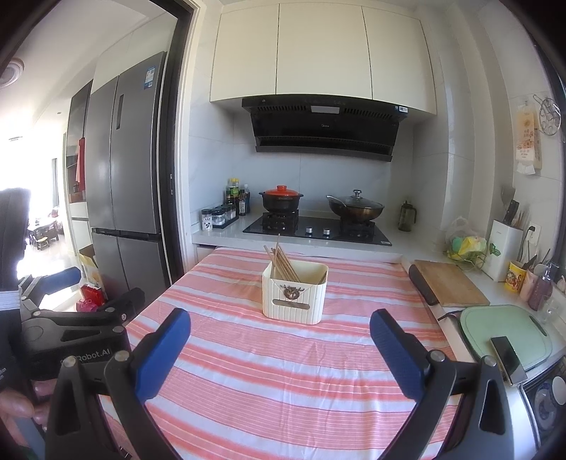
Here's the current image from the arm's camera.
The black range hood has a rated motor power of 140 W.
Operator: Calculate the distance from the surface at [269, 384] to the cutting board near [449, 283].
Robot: Straight line: 0.649 meters.
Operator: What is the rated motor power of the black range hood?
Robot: The rated motor power of the black range hood is 140 W.
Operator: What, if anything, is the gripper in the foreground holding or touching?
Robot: The gripper does not appear to be holding or touching anything.
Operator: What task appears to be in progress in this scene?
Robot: No specific task is evident, as the gripper is open and empty in front of a container of wooden sticks.
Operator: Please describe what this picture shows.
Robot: The picture shows a kitchen seen from a gripper-mounted camera, with a striped cloth in the foreground, a container of wooden sticks on it, cookware on a stove beneath a black range hood, and a grey refrigerator to the left.
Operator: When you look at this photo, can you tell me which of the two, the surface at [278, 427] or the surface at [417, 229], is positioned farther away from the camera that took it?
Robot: The farther one is the surface at [417, 229].
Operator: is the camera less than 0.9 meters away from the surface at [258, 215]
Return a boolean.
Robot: false
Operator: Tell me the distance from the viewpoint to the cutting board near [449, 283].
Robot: I'd say 0.564 meters.
